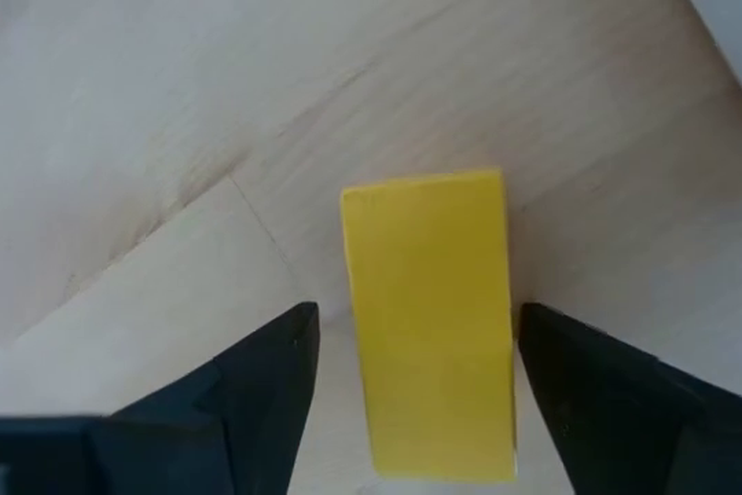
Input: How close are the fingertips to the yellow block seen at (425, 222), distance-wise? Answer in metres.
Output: 0.033 meters
